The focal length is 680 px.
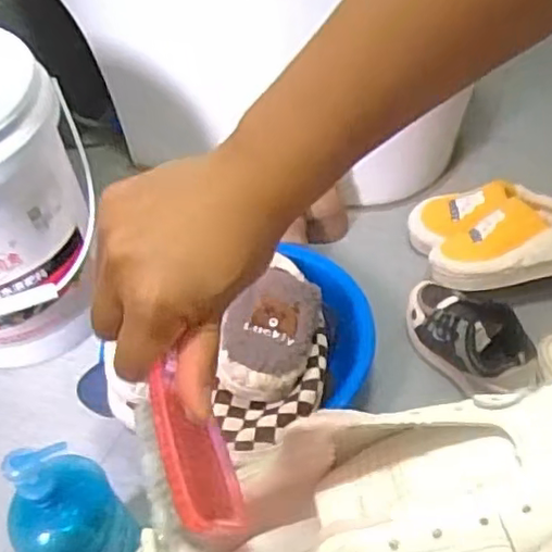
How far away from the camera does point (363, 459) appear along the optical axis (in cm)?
30.6

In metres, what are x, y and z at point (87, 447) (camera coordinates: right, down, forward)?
(-0.243, 0.228, 0.890)

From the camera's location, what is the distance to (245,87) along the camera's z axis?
1.20m

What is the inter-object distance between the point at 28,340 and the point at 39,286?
0.11 metres

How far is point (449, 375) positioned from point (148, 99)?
0.69 m

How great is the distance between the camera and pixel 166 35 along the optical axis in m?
1.13

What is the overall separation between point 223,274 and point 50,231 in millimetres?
638

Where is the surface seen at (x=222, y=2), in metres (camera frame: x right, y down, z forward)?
(-0.070, -0.379, 1.079)

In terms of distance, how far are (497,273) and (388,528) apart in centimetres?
70.7

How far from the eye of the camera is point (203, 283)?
1.069ft

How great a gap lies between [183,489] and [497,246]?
2.344 feet

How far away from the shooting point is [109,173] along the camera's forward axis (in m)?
1.30

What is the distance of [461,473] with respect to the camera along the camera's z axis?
0.27 meters

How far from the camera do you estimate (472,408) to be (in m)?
0.28

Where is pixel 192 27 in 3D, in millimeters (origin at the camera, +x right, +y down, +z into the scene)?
(-116, -357, 1119)

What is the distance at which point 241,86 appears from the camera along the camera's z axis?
47.09 inches

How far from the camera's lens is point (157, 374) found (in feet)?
1.07
